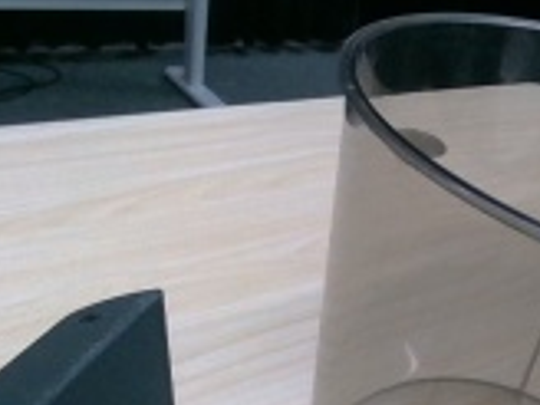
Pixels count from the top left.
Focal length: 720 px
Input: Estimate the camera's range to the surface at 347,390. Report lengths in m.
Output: 0.171
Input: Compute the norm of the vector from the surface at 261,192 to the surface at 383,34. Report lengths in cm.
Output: 25.0
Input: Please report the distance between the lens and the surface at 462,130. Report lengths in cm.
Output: 22.5
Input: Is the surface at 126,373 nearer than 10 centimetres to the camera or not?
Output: Yes.
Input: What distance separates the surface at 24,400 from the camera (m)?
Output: 0.070
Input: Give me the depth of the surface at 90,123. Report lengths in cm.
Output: 49.0
